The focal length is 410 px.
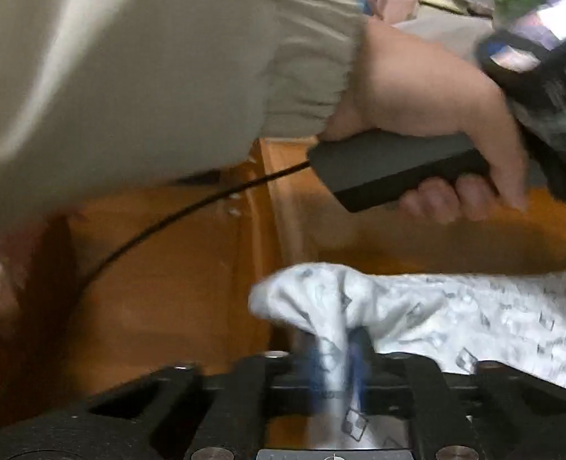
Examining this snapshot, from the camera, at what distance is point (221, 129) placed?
0.530ft

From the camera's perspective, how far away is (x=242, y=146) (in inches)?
6.73

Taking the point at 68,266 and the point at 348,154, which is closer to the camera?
the point at 348,154

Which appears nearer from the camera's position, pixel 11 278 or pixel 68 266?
pixel 11 278

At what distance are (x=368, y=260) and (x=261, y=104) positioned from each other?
111 mm

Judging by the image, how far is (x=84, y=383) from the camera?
93.7cm

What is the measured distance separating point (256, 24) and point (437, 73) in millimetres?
81

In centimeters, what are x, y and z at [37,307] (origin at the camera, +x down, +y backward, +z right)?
(18.5, -89.2, -61.5)

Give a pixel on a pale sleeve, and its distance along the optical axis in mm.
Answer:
[77, 33], 114 mm

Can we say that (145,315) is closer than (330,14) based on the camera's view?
No

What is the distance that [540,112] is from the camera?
147mm

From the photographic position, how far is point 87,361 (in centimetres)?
99.4

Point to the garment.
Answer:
(328, 305)

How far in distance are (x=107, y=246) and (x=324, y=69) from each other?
1373mm

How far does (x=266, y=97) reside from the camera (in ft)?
0.555

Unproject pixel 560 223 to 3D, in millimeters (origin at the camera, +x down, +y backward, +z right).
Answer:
(-6, -299, 235)

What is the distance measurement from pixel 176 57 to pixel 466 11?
23.61 inches

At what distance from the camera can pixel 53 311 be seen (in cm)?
100.7

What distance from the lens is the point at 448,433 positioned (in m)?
0.060
